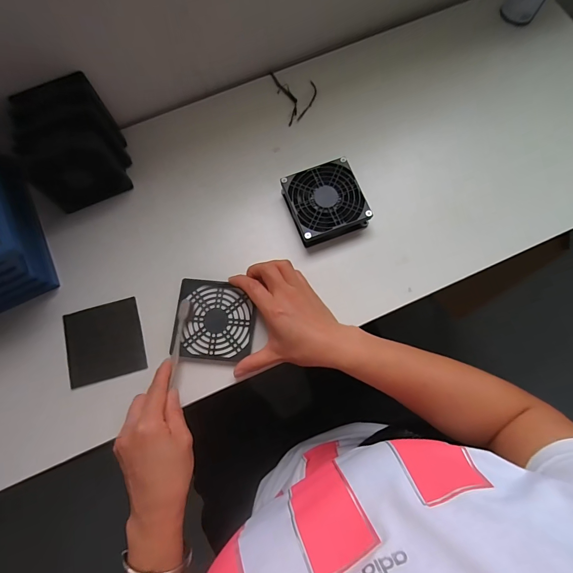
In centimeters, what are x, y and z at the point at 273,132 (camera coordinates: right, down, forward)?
(-1.9, -22.4, 50.0)

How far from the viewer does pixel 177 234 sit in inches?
18.29

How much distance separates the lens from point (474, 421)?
0.349 meters

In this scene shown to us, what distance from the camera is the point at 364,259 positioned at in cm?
44.9

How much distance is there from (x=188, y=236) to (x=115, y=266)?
3.97 inches

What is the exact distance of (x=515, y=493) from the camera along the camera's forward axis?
9.20 inches

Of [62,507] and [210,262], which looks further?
[62,507]

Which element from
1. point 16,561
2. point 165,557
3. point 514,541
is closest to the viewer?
point 514,541

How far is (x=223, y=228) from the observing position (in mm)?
471

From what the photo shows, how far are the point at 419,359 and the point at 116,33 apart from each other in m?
0.542

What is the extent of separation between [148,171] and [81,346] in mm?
252

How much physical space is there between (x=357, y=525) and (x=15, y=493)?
1922 millimetres

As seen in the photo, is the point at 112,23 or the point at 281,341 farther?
the point at 112,23

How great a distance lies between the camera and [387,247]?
0.457 m

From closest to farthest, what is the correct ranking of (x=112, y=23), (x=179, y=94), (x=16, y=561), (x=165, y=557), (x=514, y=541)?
(x=514, y=541) < (x=165, y=557) < (x=112, y=23) < (x=179, y=94) < (x=16, y=561)

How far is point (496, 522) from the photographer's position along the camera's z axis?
219 millimetres

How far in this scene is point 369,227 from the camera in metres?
0.461

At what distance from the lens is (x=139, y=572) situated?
30.5 cm

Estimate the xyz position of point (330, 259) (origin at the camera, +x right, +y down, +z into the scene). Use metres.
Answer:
(0.057, -0.035, 0.443)

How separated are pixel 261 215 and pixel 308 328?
18.1cm

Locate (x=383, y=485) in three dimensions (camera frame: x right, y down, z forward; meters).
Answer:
(0.077, 0.157, 0.272)

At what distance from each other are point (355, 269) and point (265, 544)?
30.2 centimetres
